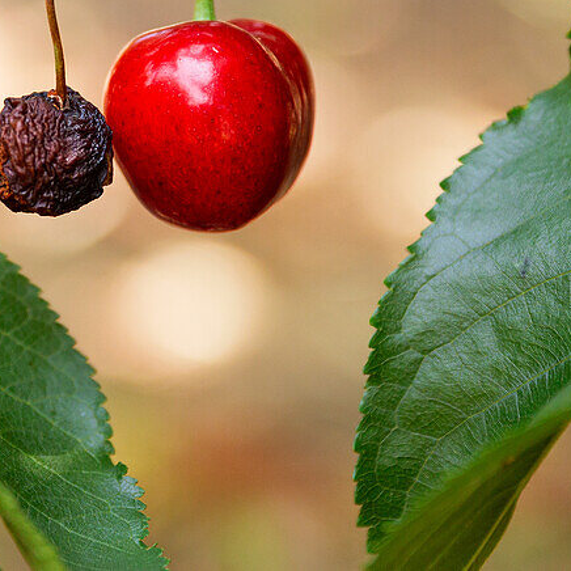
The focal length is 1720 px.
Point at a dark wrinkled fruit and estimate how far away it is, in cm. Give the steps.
Position in the image: (51, 153)
Endpoints: (18, 210), (83, 97)
Size in pixels = sqrt((83 - 18)^2 + (210 - 97)^2) = 130 px
Real size ≈ 1.5 cm
Depth = focal length * real size / size in pixels = 1720 * 1.5 / 130 = 19.8 cm
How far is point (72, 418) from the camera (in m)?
0.190
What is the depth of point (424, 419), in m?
0.176
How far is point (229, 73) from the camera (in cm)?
20.5
